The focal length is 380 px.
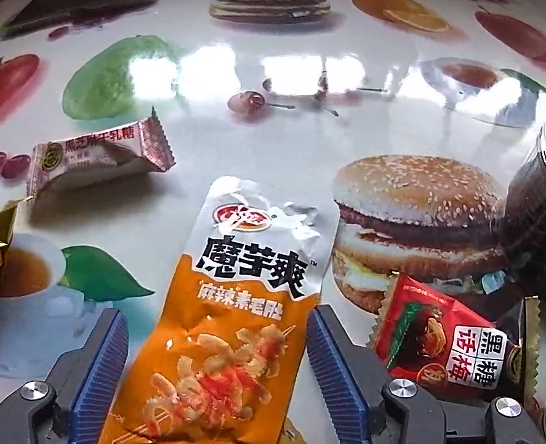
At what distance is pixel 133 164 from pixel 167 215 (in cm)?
2.8

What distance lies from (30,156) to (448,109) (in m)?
0.23

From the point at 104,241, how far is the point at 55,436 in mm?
97

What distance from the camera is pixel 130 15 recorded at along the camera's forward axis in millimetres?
259

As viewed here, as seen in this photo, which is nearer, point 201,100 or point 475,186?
point 475,186

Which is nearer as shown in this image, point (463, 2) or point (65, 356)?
point (65, 356)

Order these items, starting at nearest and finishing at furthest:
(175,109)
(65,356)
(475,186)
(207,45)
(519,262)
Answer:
(65,356), (519,262), (475,186), (175,109), (207,45)

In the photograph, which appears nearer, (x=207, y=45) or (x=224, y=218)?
(x=224, y=218)

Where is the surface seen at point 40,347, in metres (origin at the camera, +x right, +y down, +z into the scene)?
(-0.087, 0.049, 0.119)

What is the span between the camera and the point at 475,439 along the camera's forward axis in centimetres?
6.7

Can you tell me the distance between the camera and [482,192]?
0.16m

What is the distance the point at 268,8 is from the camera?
253 mm

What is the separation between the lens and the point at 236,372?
4.43 inches

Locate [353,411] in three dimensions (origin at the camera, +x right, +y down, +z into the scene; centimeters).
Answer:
(1.9, 4.2, 7.6)

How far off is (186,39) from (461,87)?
18.1 cm

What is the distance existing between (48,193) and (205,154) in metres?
0.08

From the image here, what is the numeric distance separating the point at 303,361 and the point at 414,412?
5.3cm

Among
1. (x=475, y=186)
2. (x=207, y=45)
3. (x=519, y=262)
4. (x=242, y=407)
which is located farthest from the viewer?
(x=207, y=45)

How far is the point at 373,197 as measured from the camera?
0.16 meters

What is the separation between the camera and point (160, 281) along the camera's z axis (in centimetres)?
13.7

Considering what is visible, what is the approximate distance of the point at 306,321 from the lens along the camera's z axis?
12.6 cm

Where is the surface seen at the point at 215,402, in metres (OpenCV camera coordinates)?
(-0.016, 0.055, 0.106)

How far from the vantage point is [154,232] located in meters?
0.15
